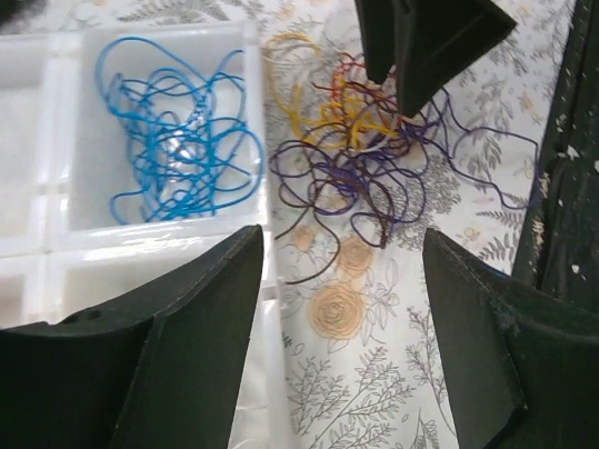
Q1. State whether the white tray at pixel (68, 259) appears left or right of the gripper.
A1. left

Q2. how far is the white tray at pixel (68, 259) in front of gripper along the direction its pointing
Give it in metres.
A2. 0.03

